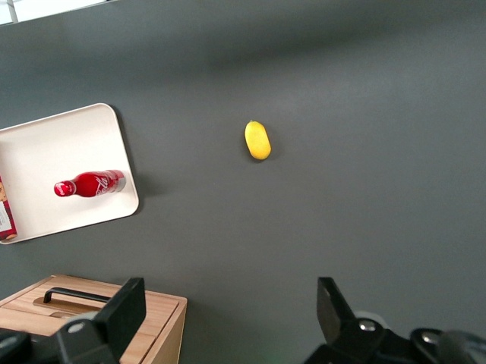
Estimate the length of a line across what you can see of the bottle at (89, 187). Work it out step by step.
Actual size ≈ 4.7 cm
Opposite edges: (88, 172), (91, 197)
Size in pixels = √((91 − 88)² + (197 − 172)²) = 25 px
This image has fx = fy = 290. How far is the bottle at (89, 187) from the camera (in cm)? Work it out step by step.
Distance = focal length × actual size ÷ size in pixels = 290 × 4.7 ÷ 25 = 54.5 cm
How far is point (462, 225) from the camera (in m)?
0.644
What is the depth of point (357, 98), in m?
0.630
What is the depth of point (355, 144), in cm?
63.9
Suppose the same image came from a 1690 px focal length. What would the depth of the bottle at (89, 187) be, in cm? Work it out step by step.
Distance = focal length × actual size ÷ size in pixels = 1690 × 4.7 ÷ 25 = 317.7 cm
